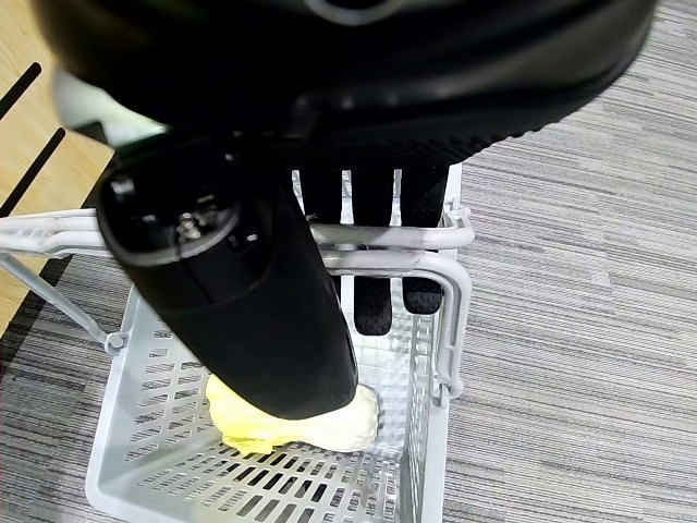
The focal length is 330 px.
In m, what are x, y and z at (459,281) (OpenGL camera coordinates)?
(0.042, -0.004, -0.125)

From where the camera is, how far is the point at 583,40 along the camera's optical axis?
4.5 centimetres

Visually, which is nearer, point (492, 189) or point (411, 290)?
point (411, 290)

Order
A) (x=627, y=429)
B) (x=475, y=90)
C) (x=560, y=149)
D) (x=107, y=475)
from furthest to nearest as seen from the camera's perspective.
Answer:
(x=560, y=149) > (x=627, y=429) > (x=107, y=475) > (x=475, y=90)

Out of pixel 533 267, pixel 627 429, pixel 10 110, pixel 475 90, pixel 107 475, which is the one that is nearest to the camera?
pixel 475 90

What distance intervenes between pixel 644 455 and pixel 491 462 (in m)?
0.280

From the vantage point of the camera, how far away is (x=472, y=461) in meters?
0.555

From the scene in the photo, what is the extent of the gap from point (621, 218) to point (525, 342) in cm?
45.1

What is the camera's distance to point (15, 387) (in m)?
0.565

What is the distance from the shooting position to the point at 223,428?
0.356 m

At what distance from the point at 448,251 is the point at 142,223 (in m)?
0.104

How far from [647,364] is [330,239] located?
829 millimetres

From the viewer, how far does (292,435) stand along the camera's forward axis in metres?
0.359

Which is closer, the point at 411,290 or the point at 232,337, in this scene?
the point at 232,337

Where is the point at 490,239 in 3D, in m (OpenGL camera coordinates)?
(0.330, 0.074, -0.760)

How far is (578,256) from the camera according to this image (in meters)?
0.754

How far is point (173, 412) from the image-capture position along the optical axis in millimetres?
334

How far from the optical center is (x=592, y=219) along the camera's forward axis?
80.5 centimetres

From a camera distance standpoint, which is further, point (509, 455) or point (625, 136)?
point (625, 136)

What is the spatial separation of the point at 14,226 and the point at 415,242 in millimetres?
209

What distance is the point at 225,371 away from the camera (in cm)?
7.1

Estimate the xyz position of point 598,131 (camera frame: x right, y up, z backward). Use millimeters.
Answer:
(728, 406, -954)

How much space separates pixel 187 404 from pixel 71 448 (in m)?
0.370
